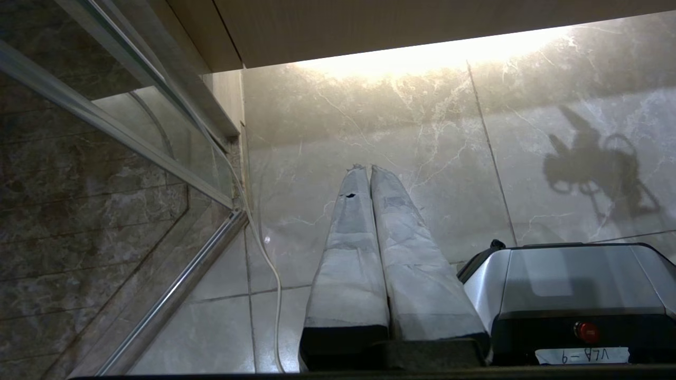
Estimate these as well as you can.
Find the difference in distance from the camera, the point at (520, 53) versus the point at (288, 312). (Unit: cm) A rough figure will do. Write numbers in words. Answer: fourteen centimetres
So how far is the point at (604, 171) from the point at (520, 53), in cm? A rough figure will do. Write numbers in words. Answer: thirty-three centimetres
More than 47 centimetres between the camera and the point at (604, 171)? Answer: yes
